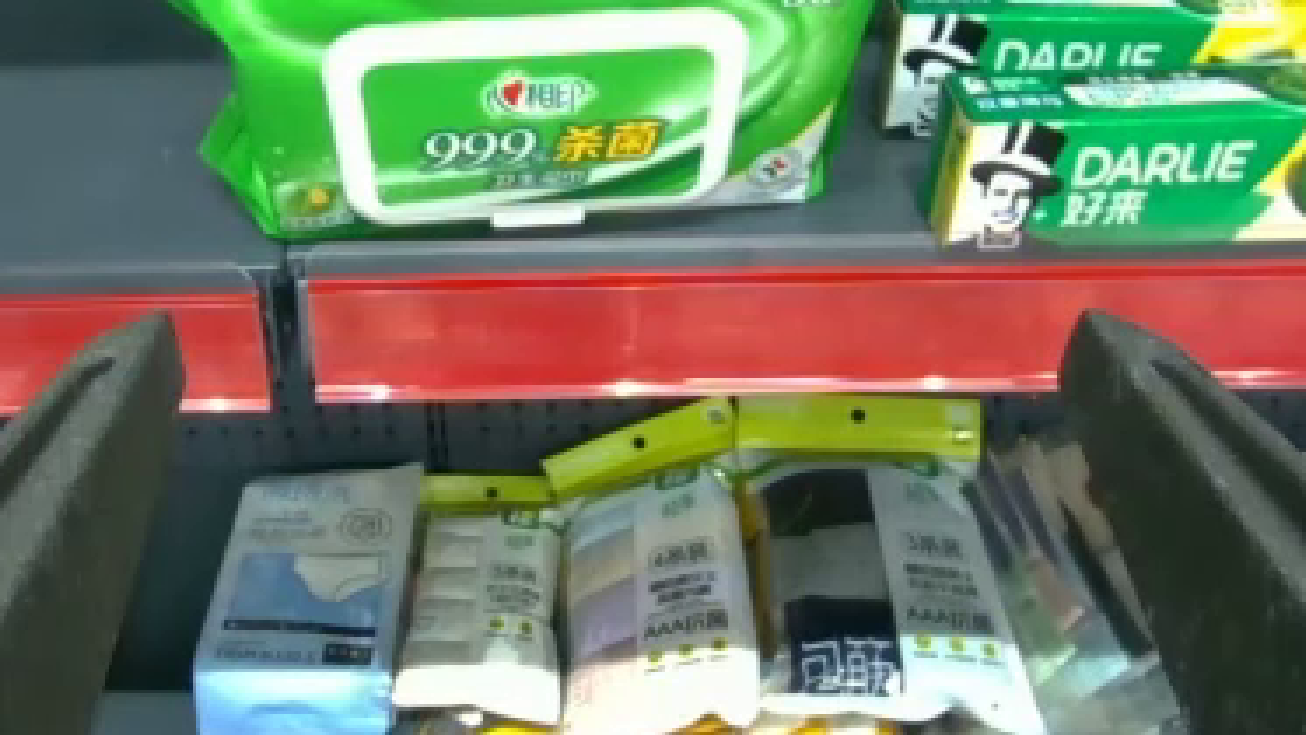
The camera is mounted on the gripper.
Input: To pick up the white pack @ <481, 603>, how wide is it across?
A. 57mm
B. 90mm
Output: B
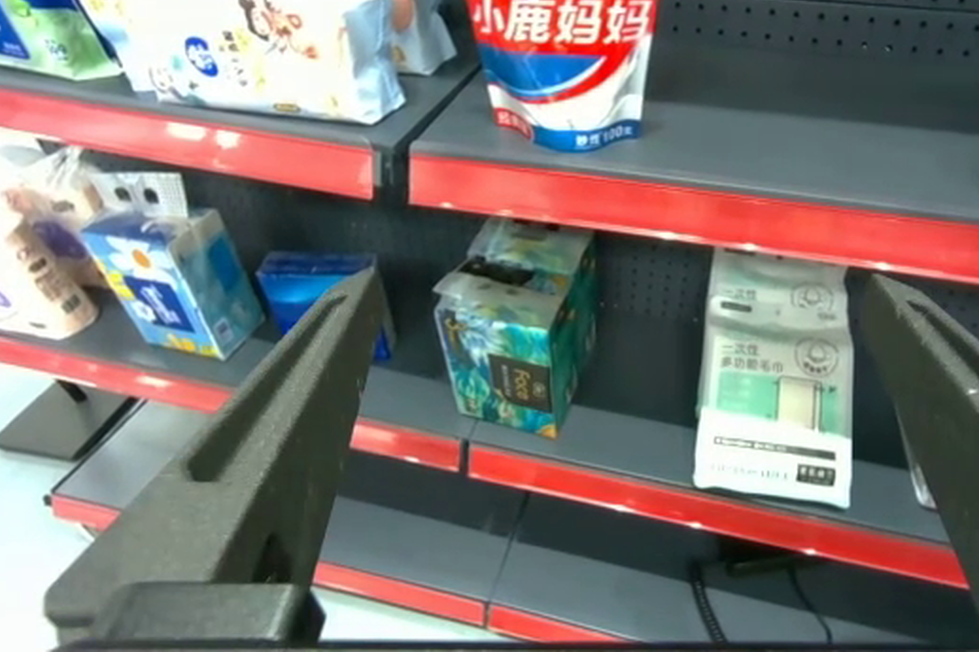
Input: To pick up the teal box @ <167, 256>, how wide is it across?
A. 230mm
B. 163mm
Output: B
